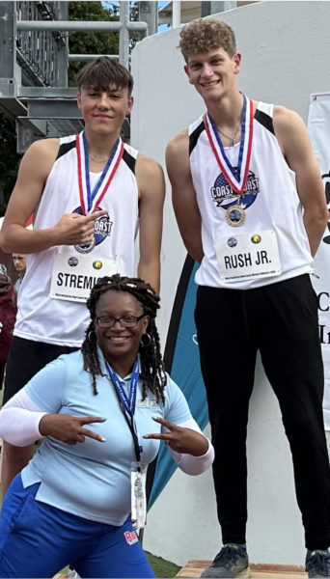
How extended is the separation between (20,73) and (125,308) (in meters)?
6.25

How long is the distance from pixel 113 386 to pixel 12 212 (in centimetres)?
91

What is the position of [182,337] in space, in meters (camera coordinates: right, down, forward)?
(0.09, 0.25, 5.00)

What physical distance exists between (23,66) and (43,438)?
22.1ft

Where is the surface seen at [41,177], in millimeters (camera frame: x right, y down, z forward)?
(-456, -413, 3457)

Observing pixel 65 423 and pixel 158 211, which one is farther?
pixel 158 211

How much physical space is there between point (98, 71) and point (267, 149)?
0.68 meters

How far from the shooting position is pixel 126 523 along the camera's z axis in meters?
2.96

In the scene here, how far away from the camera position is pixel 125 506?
287 cm

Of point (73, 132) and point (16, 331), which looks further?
point (73, 132)

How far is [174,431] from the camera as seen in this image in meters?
2.84

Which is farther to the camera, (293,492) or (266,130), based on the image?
(293,492)

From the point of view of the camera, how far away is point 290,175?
3.47m

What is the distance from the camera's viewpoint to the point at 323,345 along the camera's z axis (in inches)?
170

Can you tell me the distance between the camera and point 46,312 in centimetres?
339

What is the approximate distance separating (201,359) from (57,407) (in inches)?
33.9

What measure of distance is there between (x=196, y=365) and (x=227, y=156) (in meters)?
1.68

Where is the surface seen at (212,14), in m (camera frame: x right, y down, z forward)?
(0.25, -1.43, 4.90)

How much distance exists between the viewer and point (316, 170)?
11.4 ft

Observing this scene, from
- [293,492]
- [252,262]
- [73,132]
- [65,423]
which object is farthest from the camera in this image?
[73,132]

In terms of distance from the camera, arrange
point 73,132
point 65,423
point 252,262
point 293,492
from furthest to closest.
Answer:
point 73,132 > point 293,492 > point 252,262 > point 65,423

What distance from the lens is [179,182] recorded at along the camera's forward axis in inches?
143

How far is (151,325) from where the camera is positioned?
3064mm
